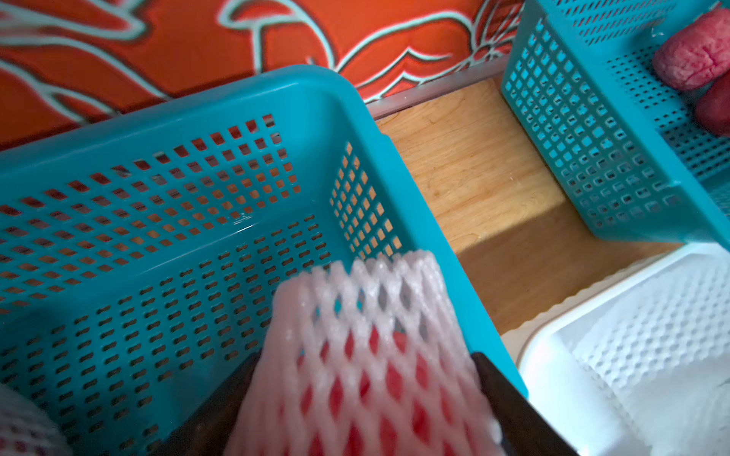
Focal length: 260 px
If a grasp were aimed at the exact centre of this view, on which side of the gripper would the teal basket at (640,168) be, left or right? right
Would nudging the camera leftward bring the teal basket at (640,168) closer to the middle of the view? no
